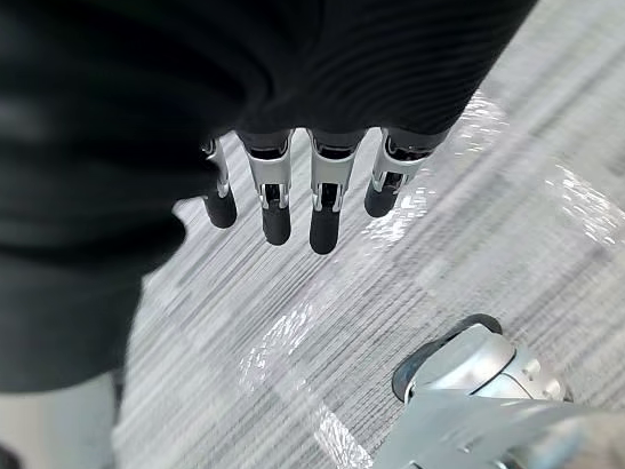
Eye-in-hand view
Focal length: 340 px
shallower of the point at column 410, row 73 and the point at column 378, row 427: the point at column 410, row 73
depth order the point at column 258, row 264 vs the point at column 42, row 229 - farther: the point at column 258, row 264
